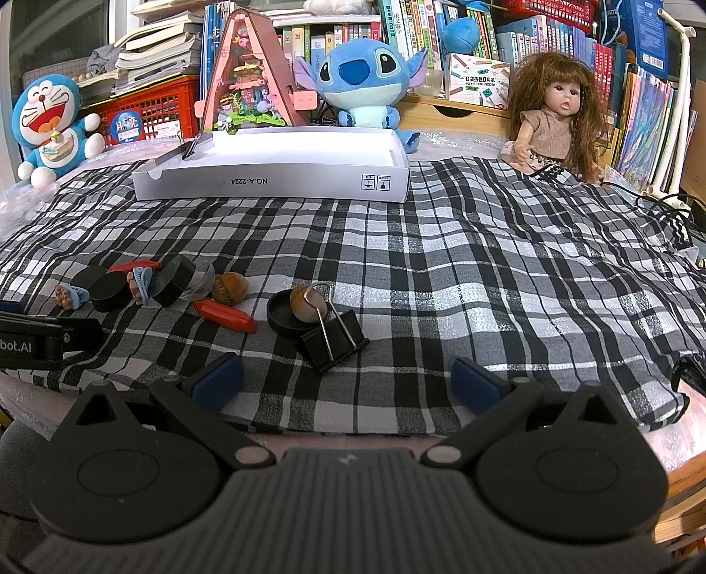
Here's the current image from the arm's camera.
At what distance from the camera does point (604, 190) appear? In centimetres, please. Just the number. 36.8
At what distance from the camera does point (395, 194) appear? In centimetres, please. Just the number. 29.2
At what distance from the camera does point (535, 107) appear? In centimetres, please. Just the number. 41.7
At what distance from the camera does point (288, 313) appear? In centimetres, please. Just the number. 17.2
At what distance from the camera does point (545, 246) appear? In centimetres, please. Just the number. 23.7
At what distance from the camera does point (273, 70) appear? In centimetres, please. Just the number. 41.8
